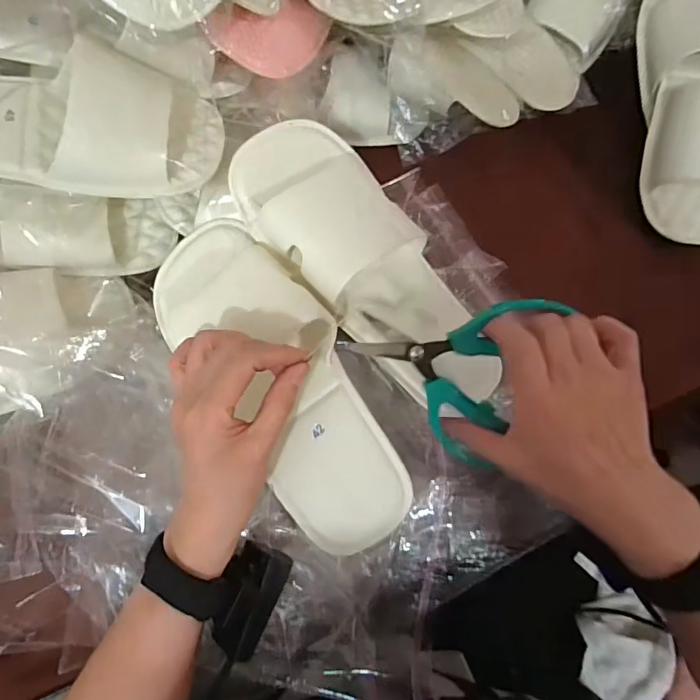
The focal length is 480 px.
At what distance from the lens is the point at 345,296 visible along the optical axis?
0.405 meters

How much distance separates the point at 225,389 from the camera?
0.266 metres

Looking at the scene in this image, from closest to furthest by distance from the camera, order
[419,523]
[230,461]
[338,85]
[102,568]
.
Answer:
[230,461]
[102,568]
[419,523]
[338,85]

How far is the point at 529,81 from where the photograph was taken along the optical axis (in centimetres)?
54.7

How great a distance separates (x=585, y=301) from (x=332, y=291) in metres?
0.296

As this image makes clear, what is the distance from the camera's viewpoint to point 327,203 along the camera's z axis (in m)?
0.380

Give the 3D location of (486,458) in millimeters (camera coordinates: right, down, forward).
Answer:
(87, 74, 336)

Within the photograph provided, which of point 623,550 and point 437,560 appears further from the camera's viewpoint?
point 437,560

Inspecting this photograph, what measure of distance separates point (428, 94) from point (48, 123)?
33.2 centimetres

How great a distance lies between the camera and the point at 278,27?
41.8 centimetres

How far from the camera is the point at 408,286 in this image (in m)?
0.431

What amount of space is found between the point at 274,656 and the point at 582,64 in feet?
2.209

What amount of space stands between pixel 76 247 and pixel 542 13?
58.0cm

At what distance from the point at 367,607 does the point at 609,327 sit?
9.68 inches

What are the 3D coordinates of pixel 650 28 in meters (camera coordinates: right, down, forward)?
(0.305, -0.333, 0.583)

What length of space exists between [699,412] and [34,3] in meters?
1.219

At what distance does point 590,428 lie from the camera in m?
0.308

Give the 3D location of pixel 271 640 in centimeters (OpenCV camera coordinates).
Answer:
(-5.8, 20.9, 32.9)

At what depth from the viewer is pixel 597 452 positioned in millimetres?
307

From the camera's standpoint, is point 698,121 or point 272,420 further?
point 698,121

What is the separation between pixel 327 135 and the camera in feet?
1.333

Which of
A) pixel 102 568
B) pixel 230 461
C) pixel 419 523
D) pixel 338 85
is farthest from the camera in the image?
pixel 338 85

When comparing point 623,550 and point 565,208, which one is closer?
point 623,550
